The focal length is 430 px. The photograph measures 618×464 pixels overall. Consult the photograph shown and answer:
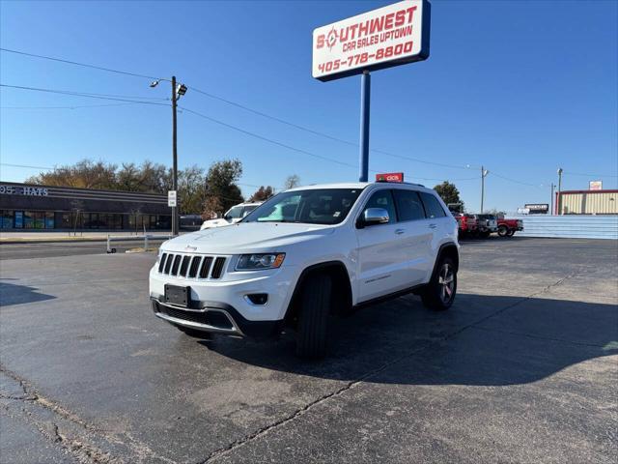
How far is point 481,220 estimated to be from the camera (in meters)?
30.8

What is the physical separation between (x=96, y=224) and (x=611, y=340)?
53027 millimetres

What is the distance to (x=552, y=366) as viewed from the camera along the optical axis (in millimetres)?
4297

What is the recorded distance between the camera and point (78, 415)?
3.17 metres

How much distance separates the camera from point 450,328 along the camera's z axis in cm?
569

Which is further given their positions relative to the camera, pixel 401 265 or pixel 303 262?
pixel 401 265

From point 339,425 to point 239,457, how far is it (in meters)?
0.76

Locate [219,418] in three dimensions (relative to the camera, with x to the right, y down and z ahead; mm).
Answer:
(-652, 1357, 3145)

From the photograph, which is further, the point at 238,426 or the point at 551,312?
the point at 551,312

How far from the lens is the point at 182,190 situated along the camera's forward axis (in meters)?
71.8

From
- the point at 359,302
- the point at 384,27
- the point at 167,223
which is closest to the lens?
the point at 359,302

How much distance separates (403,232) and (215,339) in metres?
2.65

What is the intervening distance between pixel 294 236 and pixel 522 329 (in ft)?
11.9

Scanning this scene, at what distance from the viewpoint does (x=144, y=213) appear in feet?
177

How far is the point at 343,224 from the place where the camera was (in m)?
4.55

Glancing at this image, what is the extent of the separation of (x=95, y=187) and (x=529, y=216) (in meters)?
59.2

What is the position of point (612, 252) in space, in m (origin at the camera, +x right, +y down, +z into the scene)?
(13.59, 0.93, 19.27)

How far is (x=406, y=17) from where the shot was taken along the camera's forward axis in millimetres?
14586

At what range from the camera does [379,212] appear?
4637 mm

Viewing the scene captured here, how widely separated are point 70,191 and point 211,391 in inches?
1993

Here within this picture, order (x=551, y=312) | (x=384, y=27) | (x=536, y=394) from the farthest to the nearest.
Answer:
1. (x=384, y=27)
2. (x=551, y=312)
3. (x=536, y=394)

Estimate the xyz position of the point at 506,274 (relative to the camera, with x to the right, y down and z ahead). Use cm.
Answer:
(521, 111, 1137)

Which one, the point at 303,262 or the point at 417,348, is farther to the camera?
the point at 417,348
